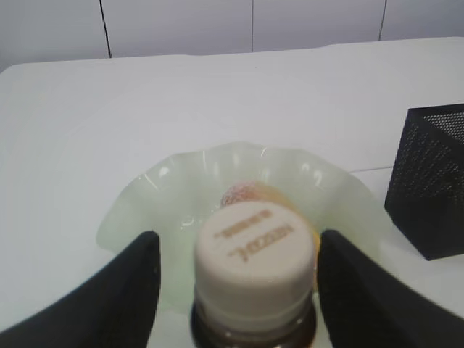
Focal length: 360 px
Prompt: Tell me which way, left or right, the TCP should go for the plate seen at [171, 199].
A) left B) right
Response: A)

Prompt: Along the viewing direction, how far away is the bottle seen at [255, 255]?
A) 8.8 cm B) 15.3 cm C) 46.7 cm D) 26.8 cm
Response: A)

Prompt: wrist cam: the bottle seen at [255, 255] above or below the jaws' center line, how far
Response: Up: 2.0 cm

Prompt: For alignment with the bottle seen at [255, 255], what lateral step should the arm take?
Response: Right: 0.3 cm

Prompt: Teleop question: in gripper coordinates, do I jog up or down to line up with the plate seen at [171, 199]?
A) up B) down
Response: B)

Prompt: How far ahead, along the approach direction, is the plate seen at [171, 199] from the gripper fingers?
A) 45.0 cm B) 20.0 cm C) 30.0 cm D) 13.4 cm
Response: B)

